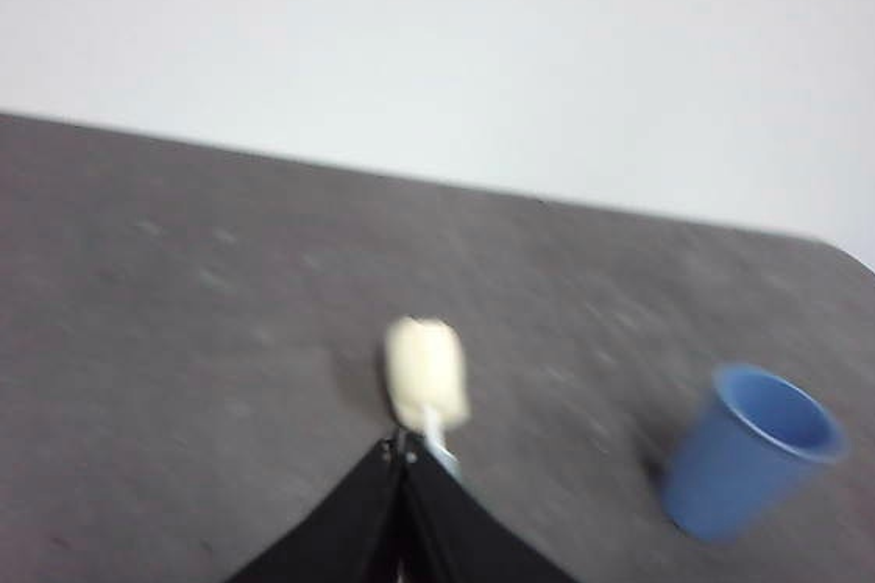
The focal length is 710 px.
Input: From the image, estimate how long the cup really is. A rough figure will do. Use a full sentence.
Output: The estimate for the length of the cup is 0.12 m.
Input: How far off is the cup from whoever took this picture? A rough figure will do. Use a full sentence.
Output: Judging by eye, the cup is 0.43 m from the camera.
